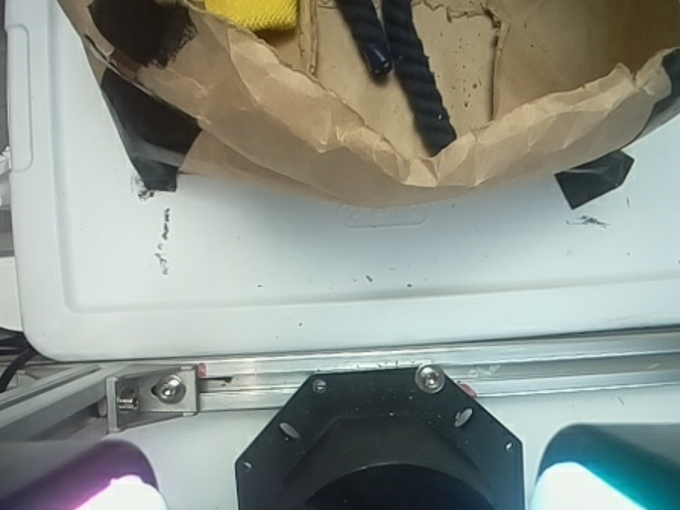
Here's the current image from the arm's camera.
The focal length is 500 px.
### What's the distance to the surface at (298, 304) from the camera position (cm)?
Looks like 26.8 cm.

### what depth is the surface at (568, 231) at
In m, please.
Around 0.273 m.

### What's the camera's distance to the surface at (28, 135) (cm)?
About 27.7 cm.

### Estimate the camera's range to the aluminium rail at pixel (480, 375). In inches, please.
Approximately 10.3 in.

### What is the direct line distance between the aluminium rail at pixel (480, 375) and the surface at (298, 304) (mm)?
Roughly 104 mm.

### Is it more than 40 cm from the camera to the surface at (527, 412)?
no

